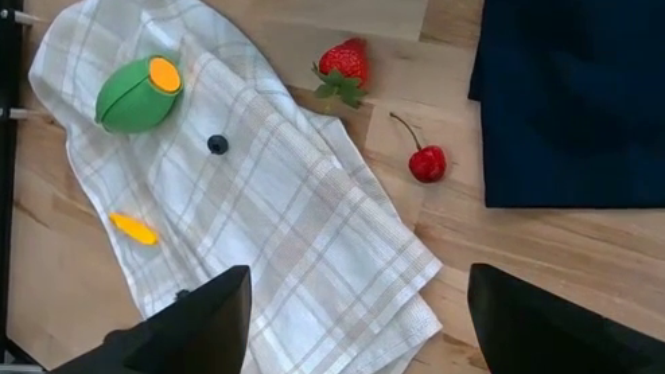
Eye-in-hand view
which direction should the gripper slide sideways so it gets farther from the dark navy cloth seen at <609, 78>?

left

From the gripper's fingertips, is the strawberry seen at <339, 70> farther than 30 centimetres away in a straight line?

no

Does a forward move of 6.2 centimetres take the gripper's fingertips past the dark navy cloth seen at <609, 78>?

no

